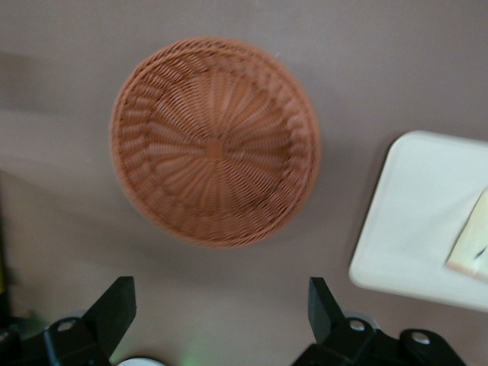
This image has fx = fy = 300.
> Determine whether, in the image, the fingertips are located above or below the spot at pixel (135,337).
Above.
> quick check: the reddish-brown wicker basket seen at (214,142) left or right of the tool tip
Left.
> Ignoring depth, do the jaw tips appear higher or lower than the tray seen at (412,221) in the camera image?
Lower.
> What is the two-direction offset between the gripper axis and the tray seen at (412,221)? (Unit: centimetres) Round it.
28 centimetres right, 5 centimetres down.
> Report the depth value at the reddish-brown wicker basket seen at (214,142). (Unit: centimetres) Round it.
~45 centimetres.
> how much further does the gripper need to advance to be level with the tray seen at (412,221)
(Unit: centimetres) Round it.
~30 centimetres.
